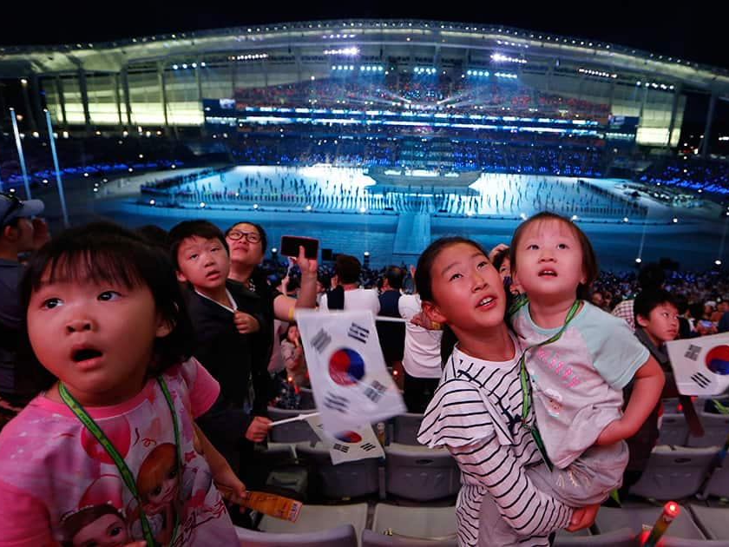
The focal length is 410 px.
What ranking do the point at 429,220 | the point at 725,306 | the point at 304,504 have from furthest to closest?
the point at 429,220 > the point at 725,306 > the point at 304,504

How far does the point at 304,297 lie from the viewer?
6.20 feet

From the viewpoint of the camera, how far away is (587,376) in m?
1.05

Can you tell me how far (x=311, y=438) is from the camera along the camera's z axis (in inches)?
117

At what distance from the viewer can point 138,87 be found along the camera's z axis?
26418 mm

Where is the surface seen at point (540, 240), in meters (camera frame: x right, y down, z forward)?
(0.48, -0.09, 1.12)

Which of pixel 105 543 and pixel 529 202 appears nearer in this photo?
pixel 105 543

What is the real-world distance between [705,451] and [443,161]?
2519cm

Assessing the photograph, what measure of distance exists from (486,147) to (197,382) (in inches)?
1113

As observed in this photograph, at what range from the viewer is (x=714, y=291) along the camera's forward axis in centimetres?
904

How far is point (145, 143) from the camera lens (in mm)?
25296

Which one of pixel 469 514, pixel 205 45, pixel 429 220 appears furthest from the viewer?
pixel 205 45

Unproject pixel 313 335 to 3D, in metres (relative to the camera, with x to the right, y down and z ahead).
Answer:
(-0.14, 0.18, 1.18)

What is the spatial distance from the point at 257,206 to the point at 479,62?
18041 millimetres

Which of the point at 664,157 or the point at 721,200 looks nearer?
the point at 721,200

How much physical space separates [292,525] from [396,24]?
25388 millimetres

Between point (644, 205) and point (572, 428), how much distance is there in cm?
2156

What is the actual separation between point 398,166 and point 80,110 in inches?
794

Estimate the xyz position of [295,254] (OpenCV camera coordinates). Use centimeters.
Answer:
(-32, -9, 193)

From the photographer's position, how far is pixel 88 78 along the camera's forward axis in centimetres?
2570

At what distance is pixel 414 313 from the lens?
9.61 ft

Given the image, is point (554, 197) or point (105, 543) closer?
point (105, 543)

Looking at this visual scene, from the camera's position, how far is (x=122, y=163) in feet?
76.4
